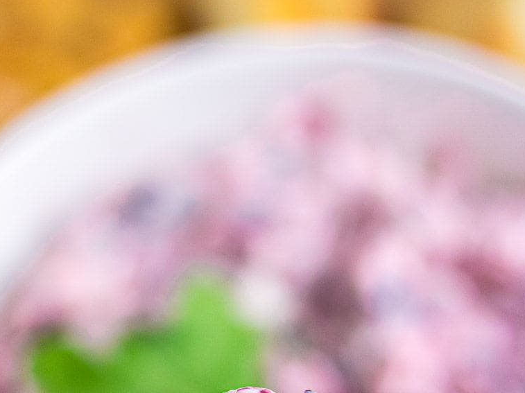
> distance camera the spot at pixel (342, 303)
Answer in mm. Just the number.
363
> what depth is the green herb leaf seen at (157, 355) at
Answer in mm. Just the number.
347
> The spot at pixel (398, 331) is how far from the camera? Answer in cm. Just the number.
34.8
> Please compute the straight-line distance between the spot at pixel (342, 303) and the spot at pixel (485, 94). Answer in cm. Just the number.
5.9
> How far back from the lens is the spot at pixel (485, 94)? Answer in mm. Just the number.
379
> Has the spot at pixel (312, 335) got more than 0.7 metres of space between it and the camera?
no
